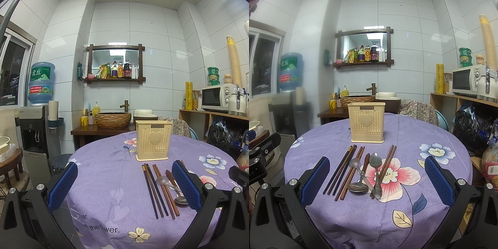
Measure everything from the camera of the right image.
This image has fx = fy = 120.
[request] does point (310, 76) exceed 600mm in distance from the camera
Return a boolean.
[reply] True
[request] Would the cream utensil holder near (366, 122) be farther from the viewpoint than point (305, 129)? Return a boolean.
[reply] False
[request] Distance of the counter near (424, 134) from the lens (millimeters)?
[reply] 534mm
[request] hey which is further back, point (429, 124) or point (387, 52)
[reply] Point (387, 52)
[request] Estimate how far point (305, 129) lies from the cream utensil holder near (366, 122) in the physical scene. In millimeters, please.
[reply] 991mm
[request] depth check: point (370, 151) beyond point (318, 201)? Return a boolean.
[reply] True
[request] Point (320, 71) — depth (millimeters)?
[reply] 1069mm
